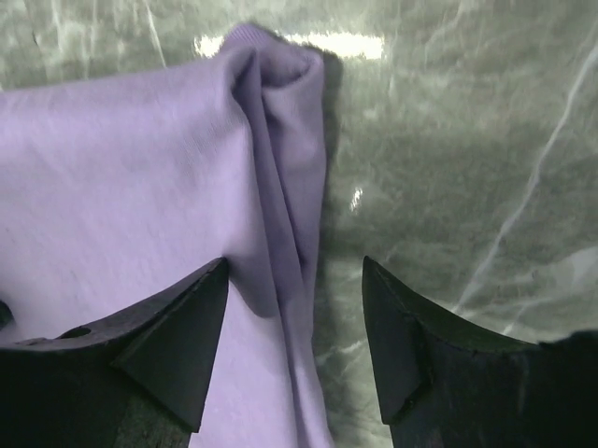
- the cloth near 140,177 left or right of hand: left
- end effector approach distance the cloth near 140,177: 0.022 m
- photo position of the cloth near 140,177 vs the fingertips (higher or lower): higher
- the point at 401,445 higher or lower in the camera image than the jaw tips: lower
